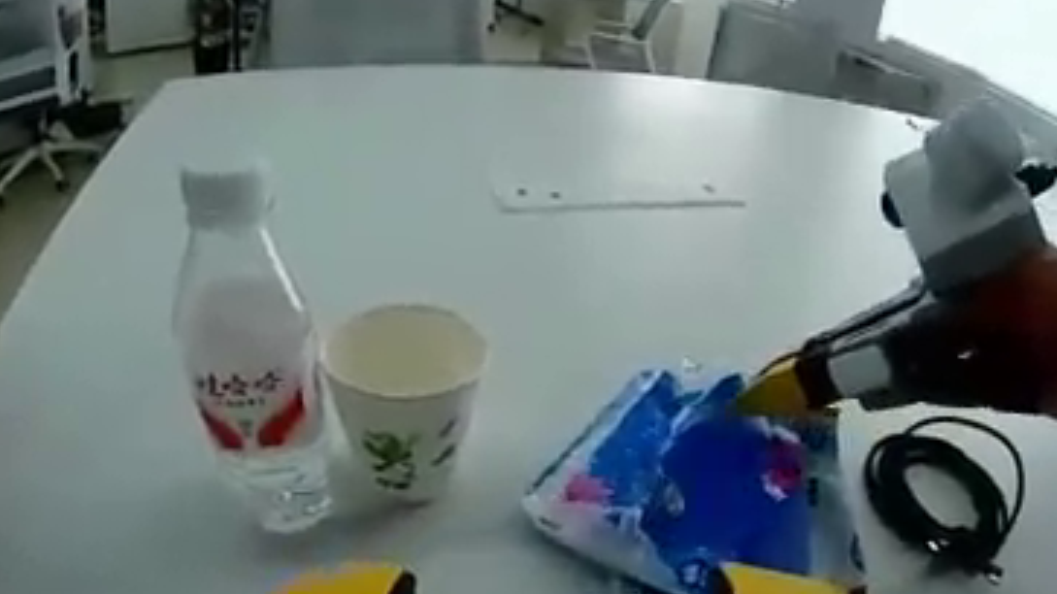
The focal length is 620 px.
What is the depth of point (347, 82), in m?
0.897
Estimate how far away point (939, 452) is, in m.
0.355
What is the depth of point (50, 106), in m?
1.778
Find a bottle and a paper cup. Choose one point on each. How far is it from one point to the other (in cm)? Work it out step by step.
Bottle: pixel (243, 327), depth ~ 19.3 cm
Paper cup: pixel (406, 368), depth ~ 28.7 cm
Gap across the image ~ 4.2 cm
Depth gap = 28.7 - 19.3 = 9.4 cm
Straight-line distance = sqrt(gap across the image**2 + depth gap**2) = sqrt(4.2**2 + 9.4**2) = 10.3 cm
